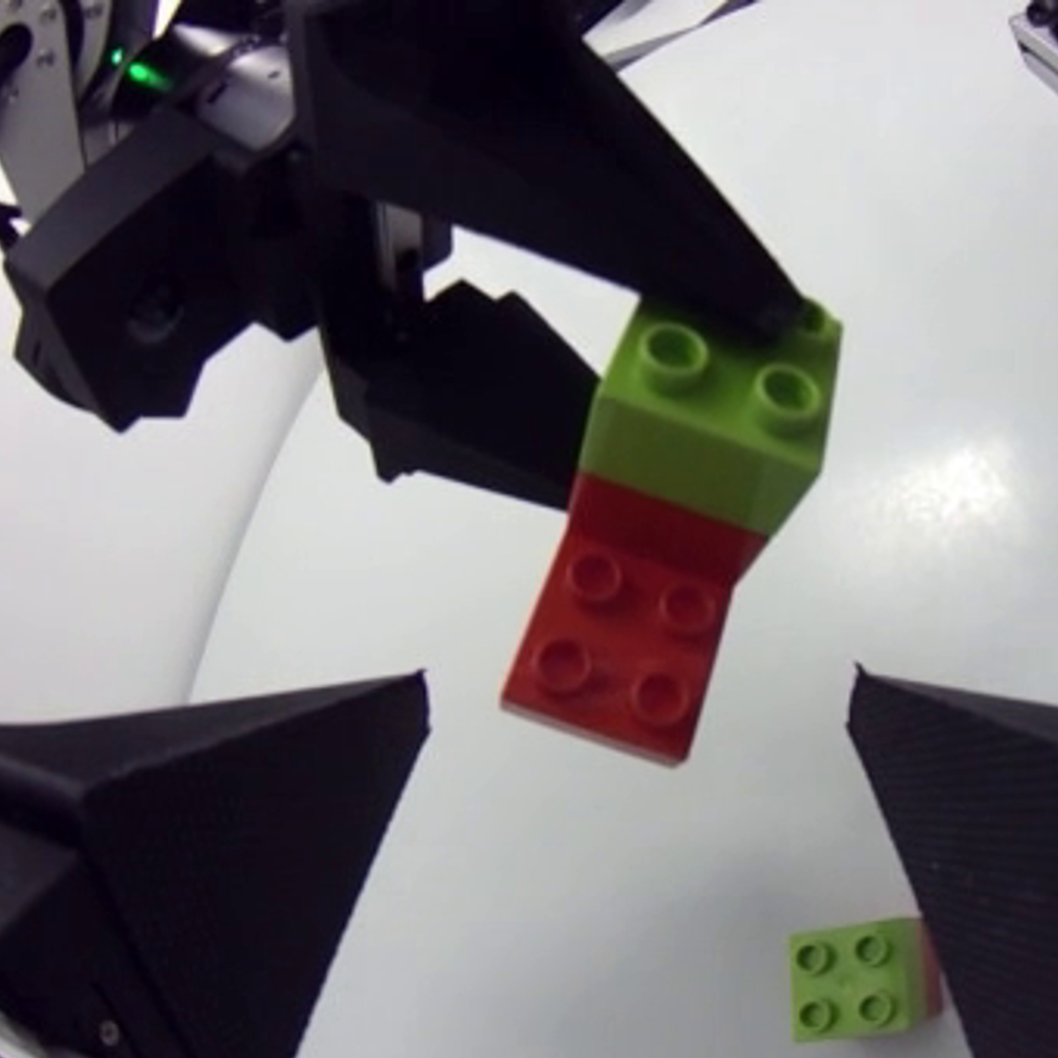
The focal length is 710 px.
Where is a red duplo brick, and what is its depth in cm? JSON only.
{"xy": [614, 664], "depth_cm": 10.8}
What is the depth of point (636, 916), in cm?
22.5
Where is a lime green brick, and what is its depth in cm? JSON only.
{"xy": [711, 415], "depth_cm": 8.9}
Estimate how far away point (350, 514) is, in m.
0.55
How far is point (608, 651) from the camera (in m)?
0.11
